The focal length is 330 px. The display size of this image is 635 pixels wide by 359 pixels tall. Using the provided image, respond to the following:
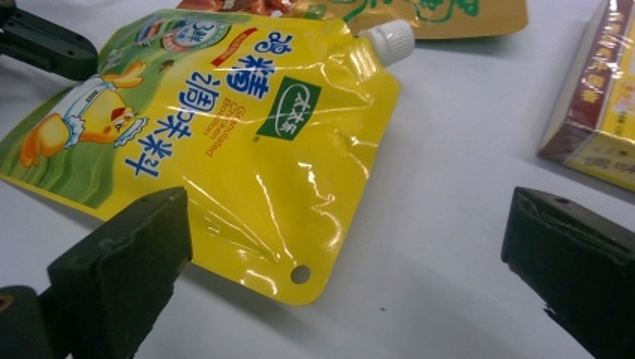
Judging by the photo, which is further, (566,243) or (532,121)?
(532,121)

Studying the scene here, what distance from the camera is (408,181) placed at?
149mm

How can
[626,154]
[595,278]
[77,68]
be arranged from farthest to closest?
[77,68], [626,154], [595,278]

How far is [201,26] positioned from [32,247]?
142 mm

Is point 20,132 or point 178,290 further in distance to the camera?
point 20,132

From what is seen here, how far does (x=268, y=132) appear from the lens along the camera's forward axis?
0.484 ft

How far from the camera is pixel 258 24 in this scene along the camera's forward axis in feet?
0.61

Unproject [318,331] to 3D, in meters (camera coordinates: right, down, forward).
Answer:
(0.001, 0.056, 0.119)

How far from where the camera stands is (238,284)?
0.13 metres

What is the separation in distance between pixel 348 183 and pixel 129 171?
0.310 feet

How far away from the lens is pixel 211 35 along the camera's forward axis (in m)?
0.18

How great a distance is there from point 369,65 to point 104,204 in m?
0.14

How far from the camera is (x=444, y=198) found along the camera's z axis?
0.14m

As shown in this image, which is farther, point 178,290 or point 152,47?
point 152,47

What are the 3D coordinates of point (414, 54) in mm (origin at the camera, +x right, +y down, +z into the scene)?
(58, -74, 193)

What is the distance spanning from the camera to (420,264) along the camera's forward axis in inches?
5.09

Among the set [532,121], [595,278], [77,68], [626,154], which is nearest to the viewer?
[595,278]

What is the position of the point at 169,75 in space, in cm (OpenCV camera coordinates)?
(-7.3, -5.2, 16.2)

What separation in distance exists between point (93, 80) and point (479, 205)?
0.20m

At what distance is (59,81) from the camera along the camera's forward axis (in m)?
0.21

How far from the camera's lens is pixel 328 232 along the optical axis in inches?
4.98

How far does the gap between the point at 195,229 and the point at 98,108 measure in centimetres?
8.5

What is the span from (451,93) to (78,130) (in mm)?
189
